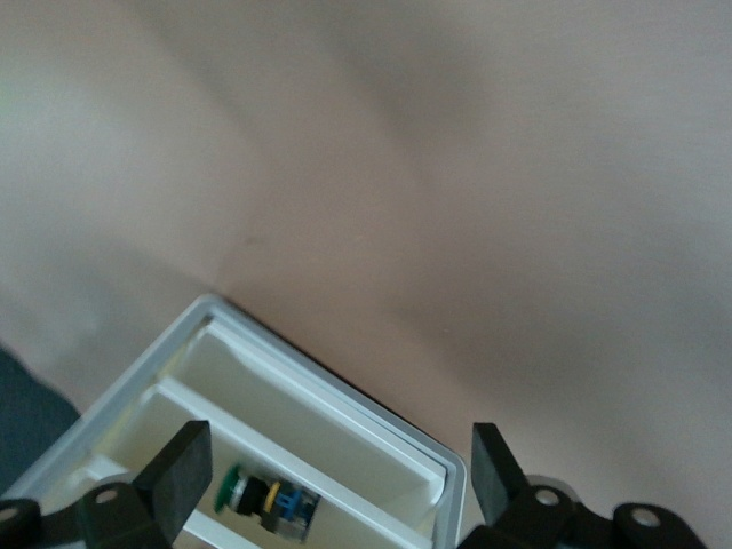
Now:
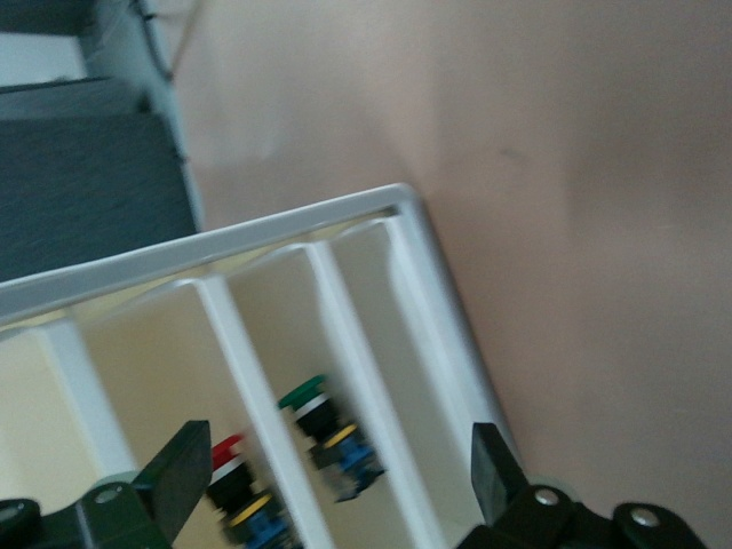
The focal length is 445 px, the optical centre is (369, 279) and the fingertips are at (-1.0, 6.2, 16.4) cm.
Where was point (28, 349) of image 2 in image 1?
out of view
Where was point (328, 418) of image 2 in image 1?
[259, 489]
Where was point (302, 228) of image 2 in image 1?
[152, 372]
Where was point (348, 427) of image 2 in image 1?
[273, 486]
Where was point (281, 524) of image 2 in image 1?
out of view
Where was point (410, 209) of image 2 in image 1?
[218, 309]
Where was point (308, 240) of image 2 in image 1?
[156, 382]
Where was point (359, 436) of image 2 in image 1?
[288, 485]
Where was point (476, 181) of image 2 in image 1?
[247, 267]
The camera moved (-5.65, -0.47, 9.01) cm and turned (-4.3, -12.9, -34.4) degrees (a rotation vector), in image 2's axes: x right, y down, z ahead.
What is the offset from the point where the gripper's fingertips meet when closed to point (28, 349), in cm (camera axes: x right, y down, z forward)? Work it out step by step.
In image 1: out of view, so can't triangulate
Depth ≈ 18.3 cm
Right of the camera ≈ -14.2 cm
Down from the camera ≈ 2.9 cm
Offset = (right, down, depth) - fingertips = (-14.2, 2.9, 18.3) - (-1.0, 6.2, 16.4) = (-13.2, -3.3, 1.9) cm
Between the fingers? no
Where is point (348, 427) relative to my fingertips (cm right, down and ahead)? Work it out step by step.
In image 1: (273, 486)
Lens distortion: small
Without the rotation = (273, 486) rotated by (4.3, 12.9, 34.4) degrees = (287, 385)
Parallax in x = 287 - 348 = -61 px
Pixels from centre = 287 - 369 = -82 px
Depth = (focal length × move right - pixels from centre × move ahead) / parallax = (445 × (-5.65) - (-82) × 9.01) / (-61) = (-2514.25 - (-738.82)) / (-61) = -1775.43 / (-61) = 29.1 cm
Right of the camera = (x - centre x) × depth / focal length = (348 - 369) × 29.1 / 445 = -1.4 cm
Down from the camera = (y - centre y) × depth / focal length = (427 - 279) × 29.1 / 445 = 9.7 cm
Offset = (right, down, depth) - fingertips = (-1.4, 9.7, 29.1) - (-1.0, 6.2, 16.4) = (-0.4, 3.5, 12.7) cm
Between the fingers? no
